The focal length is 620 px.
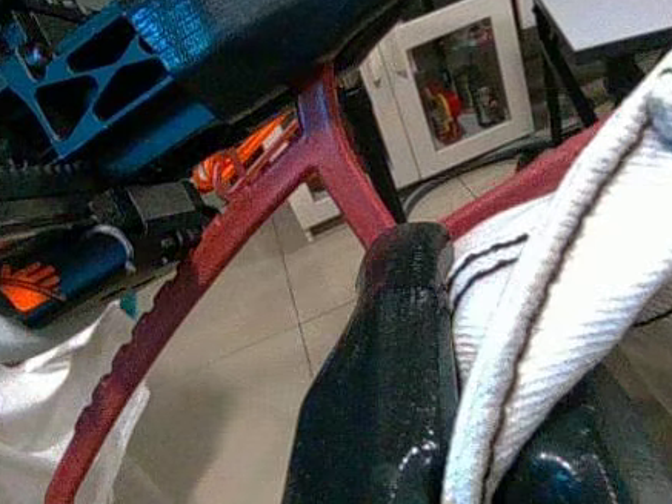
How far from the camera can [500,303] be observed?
60mm

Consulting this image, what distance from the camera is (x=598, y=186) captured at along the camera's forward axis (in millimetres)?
57

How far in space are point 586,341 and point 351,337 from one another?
24 mm

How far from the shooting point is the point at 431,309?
0.07 metres

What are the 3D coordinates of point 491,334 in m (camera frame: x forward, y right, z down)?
(0.058, 0.015, 0.008)

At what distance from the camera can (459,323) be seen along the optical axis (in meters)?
0.07

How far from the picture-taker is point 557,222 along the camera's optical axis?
0.06m

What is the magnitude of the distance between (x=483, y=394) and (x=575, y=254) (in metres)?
0.02

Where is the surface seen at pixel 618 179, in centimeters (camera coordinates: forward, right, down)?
(5.7, 2.7, -0.7)

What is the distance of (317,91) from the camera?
4.35 inches

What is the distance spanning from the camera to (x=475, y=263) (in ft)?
0.24

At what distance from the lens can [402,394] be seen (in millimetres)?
58

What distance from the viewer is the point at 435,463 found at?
0.06m

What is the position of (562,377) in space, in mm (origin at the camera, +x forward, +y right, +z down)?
(56, 21, 12)
